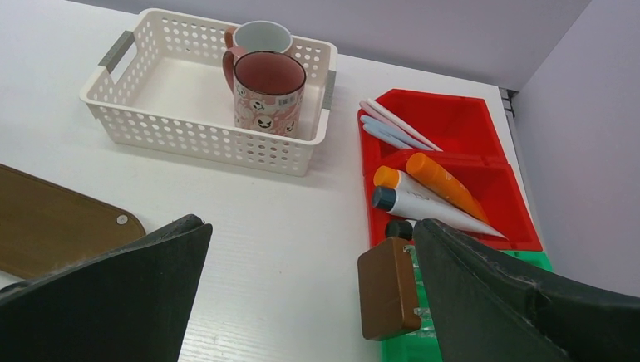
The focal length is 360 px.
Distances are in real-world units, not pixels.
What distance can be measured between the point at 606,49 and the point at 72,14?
0.858 m

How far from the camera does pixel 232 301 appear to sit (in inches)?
15.25

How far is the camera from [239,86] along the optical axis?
40.8 centimetres

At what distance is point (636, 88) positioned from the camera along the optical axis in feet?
1.474

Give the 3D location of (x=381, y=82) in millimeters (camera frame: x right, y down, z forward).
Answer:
(108, -174, 634)

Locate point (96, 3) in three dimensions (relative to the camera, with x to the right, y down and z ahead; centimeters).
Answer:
(-42.6, -33.7, 66.7)

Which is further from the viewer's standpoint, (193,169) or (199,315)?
(193,169)

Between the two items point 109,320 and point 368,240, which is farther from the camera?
point 368,240

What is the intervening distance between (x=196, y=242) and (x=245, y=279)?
285 mm

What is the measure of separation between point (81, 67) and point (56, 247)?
1.058 feet

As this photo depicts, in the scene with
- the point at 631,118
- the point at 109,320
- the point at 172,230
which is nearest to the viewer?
the point at 109,320

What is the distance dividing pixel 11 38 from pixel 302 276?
1.978 feet

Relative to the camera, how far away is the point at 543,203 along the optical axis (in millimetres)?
576

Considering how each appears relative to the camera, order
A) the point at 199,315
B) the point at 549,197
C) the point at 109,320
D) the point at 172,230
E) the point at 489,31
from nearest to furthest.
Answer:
1. the point at 109,320
2. the point at 172,230
3. the point at 199,315
4. the point at 549,197
5. the point at 489,31

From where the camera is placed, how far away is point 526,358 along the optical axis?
2.86 inches

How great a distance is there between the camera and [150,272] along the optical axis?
97mm

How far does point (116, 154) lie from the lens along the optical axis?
46.9 centimetres

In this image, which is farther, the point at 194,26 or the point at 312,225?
the point at 194,26

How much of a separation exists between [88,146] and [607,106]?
70.5 cm

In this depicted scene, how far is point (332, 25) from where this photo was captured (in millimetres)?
644

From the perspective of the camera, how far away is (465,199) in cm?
44.4

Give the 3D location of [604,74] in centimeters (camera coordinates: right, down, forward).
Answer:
(40.1, -15.1, 50.3)

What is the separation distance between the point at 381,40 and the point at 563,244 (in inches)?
17.59
